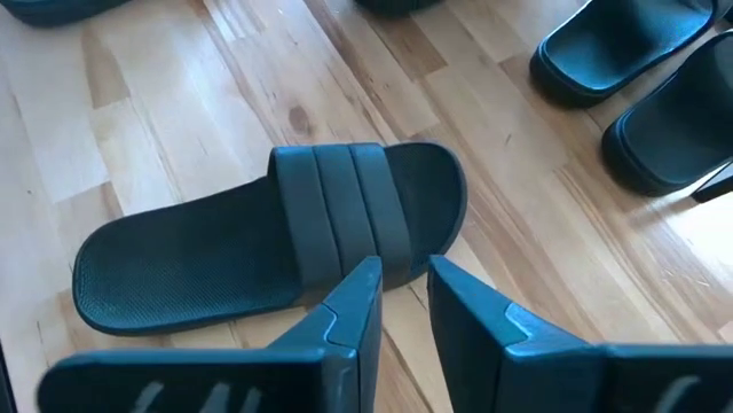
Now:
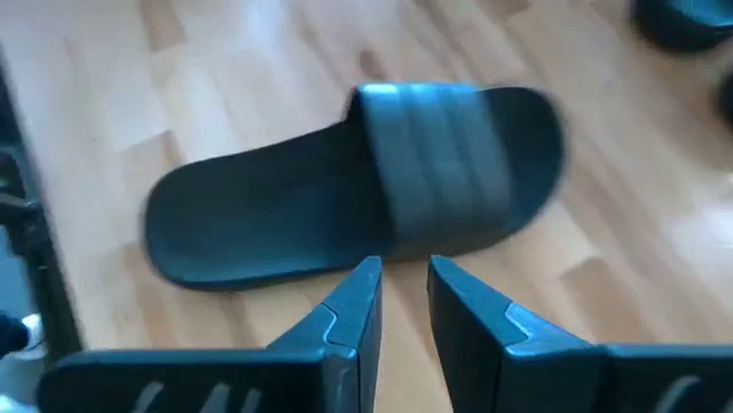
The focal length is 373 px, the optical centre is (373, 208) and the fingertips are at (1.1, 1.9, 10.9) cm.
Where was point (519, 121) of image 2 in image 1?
[426, 172]
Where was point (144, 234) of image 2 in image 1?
[77, 283]
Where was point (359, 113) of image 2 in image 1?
[274, 171]
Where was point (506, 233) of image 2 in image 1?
[409, 279]
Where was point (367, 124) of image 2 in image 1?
[280, 181]
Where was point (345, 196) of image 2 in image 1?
[266, 245]
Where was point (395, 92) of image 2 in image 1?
[307, 153]
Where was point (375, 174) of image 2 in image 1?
[286, 227]
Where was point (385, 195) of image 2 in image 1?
[293, 246]
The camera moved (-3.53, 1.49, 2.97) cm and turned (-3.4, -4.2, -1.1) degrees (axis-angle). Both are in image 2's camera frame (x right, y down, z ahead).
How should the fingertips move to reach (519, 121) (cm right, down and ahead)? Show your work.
Match in image 1: (426, 172)
Lens distortion: small
With the camera's turn undone = (426, 172) rotated by (3.4, 4.2, 1.1) degrees = (456, 150)
Parallax in x = 456 − 519 = -63 px
Pixels from centre = 456 − 373 = 83 px
Depth = (focal length × move right − pixels from centre × move ahead) / parallax = (373 × (-3.53) − 83 × 2.97) / (-63) = (-1316.69 − 246.51) / (-63) = -1563.2 / (-63) = 24.8 cm
Right of the camera = (x − centre x) × depth / focal length = (519 − 373) × 24.8 / 373 = 9.7 cm
Down from the camera = (y − centre y) × depth / focal length = (121 − 208) × 24.8 / 373 = -5.8 cm
From the fingertips = (right, down, depth) − fingertips = (9.7, -5.8, 24.8) − (1.1, 1.9, 10.9) = (8.6, -7.7, 13.9) cm
Would the fingertips close on that exact spot? no
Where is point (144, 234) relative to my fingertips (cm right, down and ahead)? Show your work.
Match in image 1: (77, 283)
Lens distortion: small, but there's too little parallax to triangulate reliably
Depth by eye ≈ 20.7 cm
Right of the camera = (x − centre x) × depth / focal length = (144 − 373) × 20.7 / 373 = -12.7 cm
Down from the camera = (y − centre y) × depth / focal length = (234 − 208) × 20.7 / 373 = 1.4 cm
From the fingertips = (right, down, depth) − fingertips = (-12.7, 1.4, 20.7) − (1.1, 1.9, 10.9) = (-13.8, -0.5, 9.8) cm
Would the fingertips close on that exact spot? no
